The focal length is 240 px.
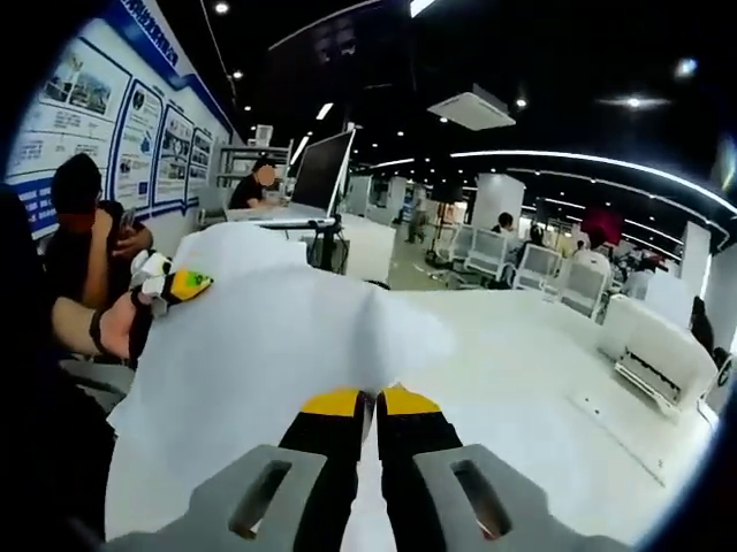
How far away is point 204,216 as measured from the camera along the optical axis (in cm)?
291.2

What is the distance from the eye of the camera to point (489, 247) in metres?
2.70

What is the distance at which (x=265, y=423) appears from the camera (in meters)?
0.13

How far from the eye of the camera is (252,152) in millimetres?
3855

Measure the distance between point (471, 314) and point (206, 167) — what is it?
436.2 cm

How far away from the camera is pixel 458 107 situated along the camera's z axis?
7.872 feet

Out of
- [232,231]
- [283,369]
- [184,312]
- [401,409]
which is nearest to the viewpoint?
[401,409]

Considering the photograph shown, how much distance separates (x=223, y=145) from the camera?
3.51m

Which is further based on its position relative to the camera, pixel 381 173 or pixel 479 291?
pixel 381 173

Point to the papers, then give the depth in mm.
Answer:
[271,345], 164 mm

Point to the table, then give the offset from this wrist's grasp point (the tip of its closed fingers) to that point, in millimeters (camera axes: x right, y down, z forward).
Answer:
(541, 380), offset (269, 108, 169)

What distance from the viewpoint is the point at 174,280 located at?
19.5cm

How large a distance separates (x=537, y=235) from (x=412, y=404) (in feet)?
10.10

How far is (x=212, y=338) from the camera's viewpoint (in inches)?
6.76

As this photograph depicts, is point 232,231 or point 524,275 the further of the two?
point 524,275

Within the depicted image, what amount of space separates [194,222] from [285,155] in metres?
2.11

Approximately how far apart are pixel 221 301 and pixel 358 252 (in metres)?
1.80

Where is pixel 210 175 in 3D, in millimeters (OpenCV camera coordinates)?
(-2803, -1847, 3321)

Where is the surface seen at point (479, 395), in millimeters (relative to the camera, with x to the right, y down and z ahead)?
(144, 151, 268)
